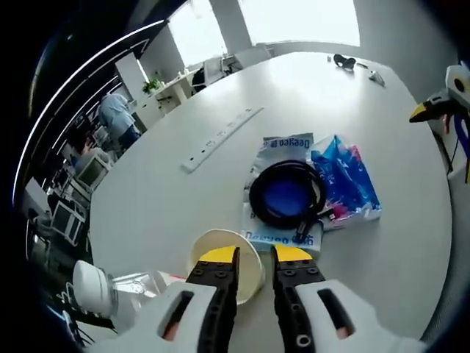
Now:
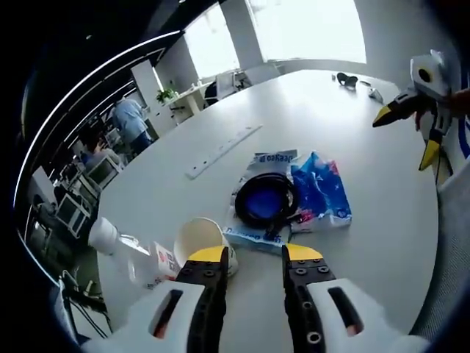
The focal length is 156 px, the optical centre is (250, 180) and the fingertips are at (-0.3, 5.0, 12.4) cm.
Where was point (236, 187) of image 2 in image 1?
[249, 179]
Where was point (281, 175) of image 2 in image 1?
[301, 162]
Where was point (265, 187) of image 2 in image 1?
[282, 177]
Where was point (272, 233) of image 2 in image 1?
[303, 235]
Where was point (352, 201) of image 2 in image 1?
[378, 190]
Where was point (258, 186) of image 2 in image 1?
[274, 176]
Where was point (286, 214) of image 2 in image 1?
[317, 209]
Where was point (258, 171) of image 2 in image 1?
[273, 159]
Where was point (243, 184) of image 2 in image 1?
[257, 175]
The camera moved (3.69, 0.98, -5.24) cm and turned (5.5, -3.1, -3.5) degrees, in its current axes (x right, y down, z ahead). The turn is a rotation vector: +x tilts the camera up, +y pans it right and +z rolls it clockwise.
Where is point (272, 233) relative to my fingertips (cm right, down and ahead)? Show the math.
Same point in image 1: (303, 235)
Lens distortion: too large to triangulate
Estimated depth: about 22.1 cm
Right of the camera: about 3.2 cm
Down from the camera: about 7.9 cm
Offset = (right, down, depth) - fingertips = (3.2, 7.9, 22.1) - (-0.3, 5.0, 12.4) = (3.5, 2.9, 9.7) cm
Would the fingertips close on that exact spot? no
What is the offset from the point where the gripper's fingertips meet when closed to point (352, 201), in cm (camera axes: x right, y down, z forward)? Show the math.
Same point in image 1: (378, 190)
Lens distortion: too large to triangulate
Estimated depth: about 23.0 cm
Right of the camera: about 18.1 cm
Down from the camera: about 3.6 cm
Offset = (right, down, depth) - fingertips = (18.1, 3.6, 23.0) - (-0.3, 5.0, 12.4) = (18.4, -1.4, 10.6) cm
Would the fingertips close on that exact spot? no
